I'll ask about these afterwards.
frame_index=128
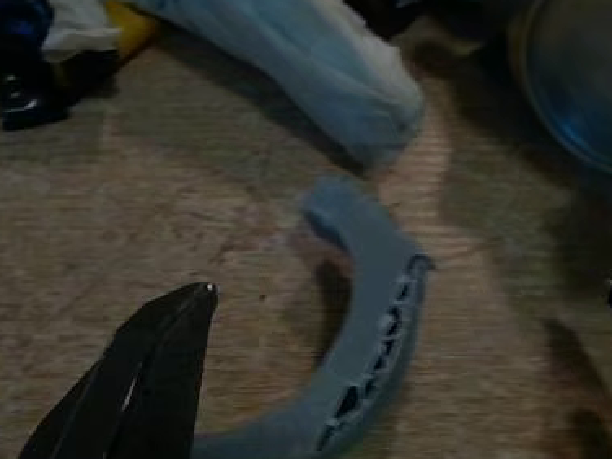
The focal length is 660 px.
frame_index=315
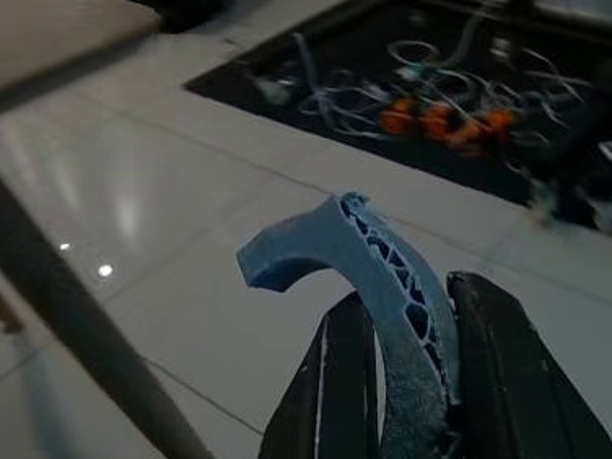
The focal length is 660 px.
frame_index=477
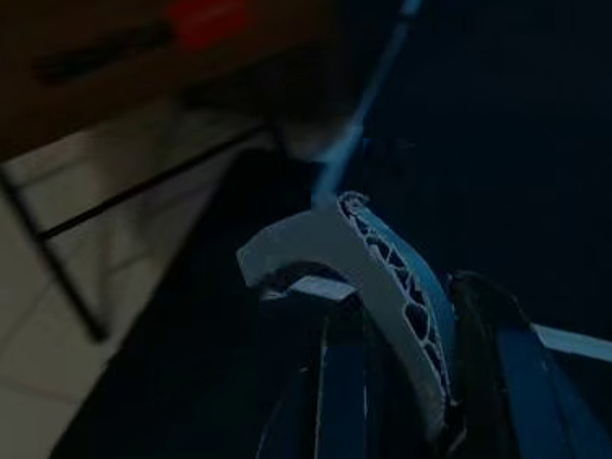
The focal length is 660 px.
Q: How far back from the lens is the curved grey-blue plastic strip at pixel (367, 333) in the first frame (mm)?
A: The distance from the camera to the curved grey-blue plastic strip at pixel (367, 333) in the first frame is 112 millimeters.
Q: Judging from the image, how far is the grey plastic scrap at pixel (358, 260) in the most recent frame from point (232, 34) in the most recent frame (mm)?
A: Measured in 3D, the distance from the grey plastic scrap at pixel (358, 260) in the most recent frame to point (232, 34) in the most recent frame is 709 millimeters.
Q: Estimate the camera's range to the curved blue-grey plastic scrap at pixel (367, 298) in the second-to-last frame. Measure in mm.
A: The curved blue-grey plastic scrap at pixel (367, 298) in the second-to-last frame lies at roughly 93 millimeters from the camera.
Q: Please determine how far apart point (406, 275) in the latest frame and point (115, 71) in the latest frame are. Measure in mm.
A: Measured point to point, point (406, 275) in the latest frame and point (115, 71) in the latest frame are 674 millimeters apart.
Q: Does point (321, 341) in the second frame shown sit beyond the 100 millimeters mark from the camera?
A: No.
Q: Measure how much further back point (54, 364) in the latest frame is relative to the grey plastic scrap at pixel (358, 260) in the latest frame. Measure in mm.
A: The depth gap between the grey plastic scrap at pixel (358, 260) in the latest frame and the farther point (54, 364) in the latest frame is 894 millimeters.
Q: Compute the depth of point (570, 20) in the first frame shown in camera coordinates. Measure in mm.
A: As far as I can tell, point (570, 20) in the first frame shown is 123 millimeters from the camera.
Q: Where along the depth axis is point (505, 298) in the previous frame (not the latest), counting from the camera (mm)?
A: The camera sees point (505, 298) in the previous frame (not the latest) at a depth of 88 millimeters.
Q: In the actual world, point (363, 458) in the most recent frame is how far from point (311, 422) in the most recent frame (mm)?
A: Going straight from point (363, 458) in the most recent frame to point (311, 422) in the most recent frame covers 8 millimeters.
